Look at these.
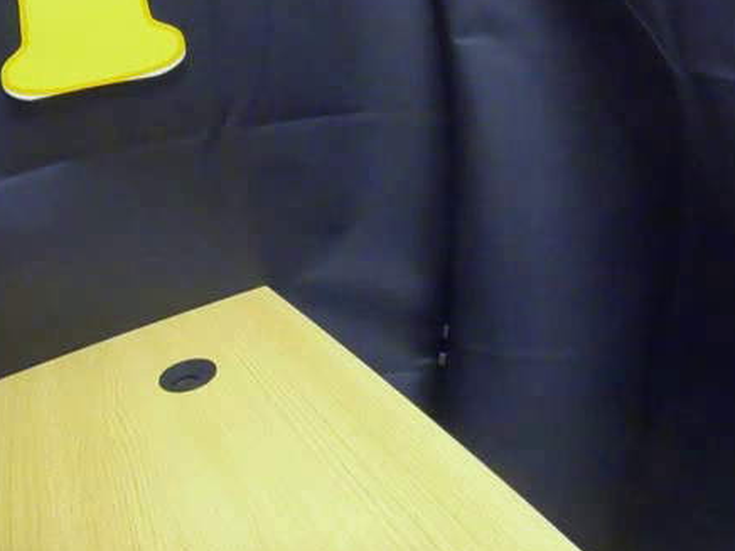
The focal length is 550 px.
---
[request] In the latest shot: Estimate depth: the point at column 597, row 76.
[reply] Its depth is about 47.0 centimeters.
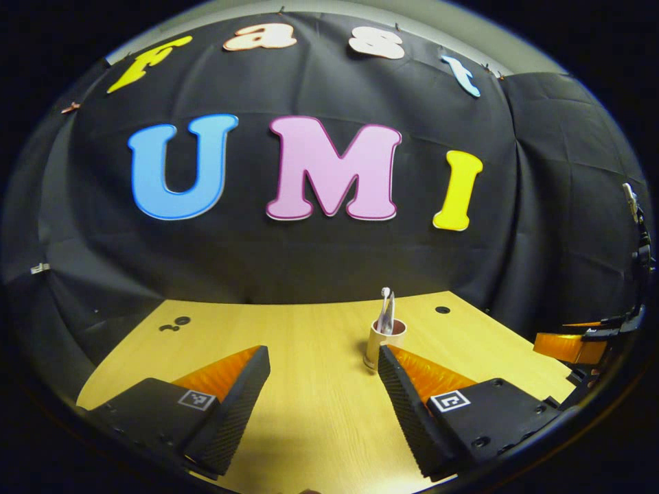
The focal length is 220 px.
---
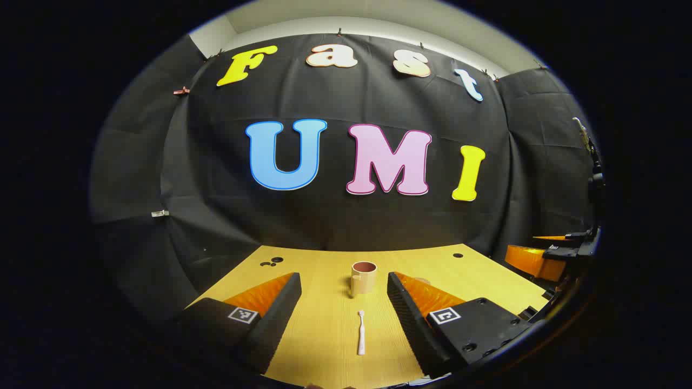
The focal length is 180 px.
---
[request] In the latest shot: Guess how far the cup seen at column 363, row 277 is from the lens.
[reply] It's about 45.0 centimeters away.
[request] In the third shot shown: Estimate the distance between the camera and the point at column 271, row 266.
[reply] 57.8 centimeters, roughly.
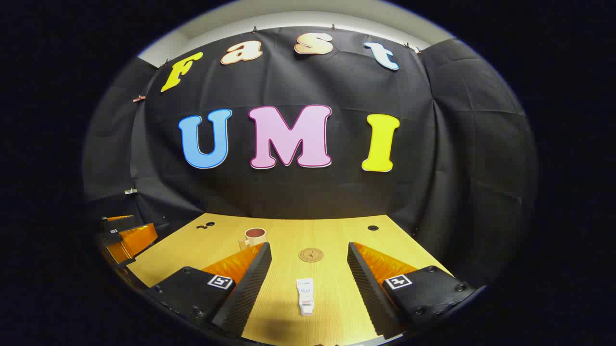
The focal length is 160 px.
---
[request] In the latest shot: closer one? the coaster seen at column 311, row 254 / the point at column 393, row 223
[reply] The coaster seen at column 311, row 254 sits closer.
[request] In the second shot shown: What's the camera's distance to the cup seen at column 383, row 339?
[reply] Depth: 37.1 centimeters.
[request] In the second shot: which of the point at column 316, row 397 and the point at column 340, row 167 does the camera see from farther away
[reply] Farther: the point at column 340, row 167
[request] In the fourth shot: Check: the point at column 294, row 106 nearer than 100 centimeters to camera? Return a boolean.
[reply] True
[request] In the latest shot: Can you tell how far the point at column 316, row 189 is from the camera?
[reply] Around 72.8 centimeters.
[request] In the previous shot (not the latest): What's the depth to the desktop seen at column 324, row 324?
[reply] 31.3 centimeters.
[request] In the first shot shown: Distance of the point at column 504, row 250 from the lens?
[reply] That's 55.1 centimeters.
